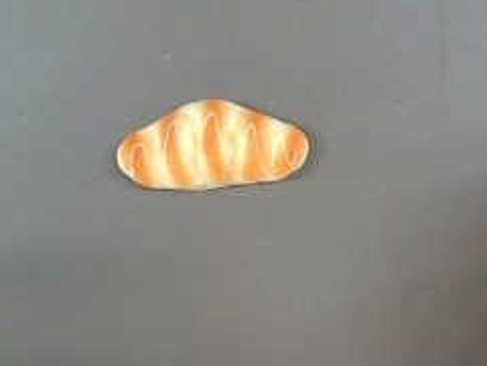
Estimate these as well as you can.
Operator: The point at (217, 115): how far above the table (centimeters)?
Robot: 2.7 cm
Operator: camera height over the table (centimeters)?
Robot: 58.5 cm
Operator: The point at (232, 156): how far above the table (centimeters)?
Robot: 3.1 cm
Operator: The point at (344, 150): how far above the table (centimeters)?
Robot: 0.0 cm
